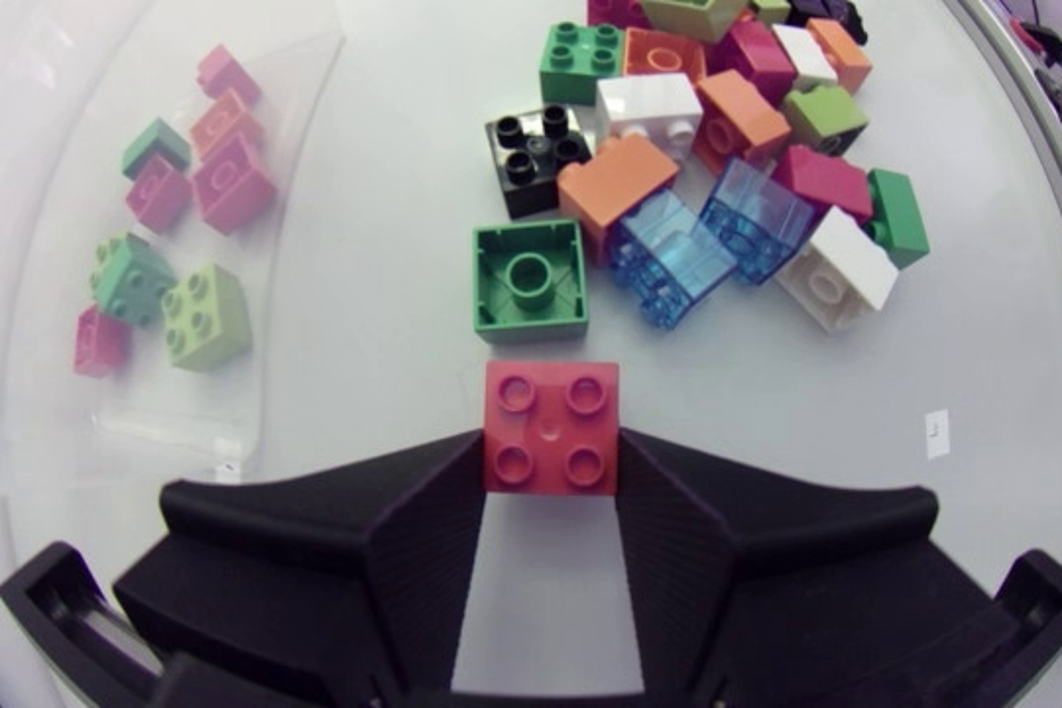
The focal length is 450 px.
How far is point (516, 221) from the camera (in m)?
0.152
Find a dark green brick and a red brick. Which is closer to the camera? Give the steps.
Dark green brick: pixel (530, 280), depth: about 13.4 cm
Red brick: pixel (551, 425), depth: about 10.6 cm
Depths: 10.6 < 13.4
Answer: red brick
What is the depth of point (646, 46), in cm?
15.2
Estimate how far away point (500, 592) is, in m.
0.123
